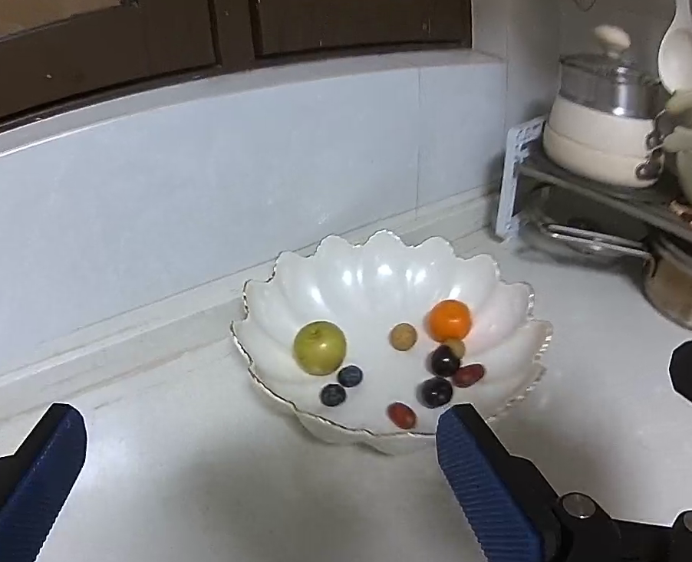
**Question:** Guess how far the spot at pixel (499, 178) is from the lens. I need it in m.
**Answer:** Roughly 0.703 m.

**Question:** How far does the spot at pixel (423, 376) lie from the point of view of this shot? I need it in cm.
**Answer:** Looks like 43.5 cm.

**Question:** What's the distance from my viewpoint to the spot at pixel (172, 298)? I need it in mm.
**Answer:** The camera is 448 mm from the spot at pixel (172, 298).

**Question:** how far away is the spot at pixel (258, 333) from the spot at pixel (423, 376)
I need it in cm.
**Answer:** Approximately 15.9 cm.

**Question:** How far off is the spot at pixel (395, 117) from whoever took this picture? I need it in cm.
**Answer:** I'd estimate 52.2 cm.

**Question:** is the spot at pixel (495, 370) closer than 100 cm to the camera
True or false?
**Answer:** true

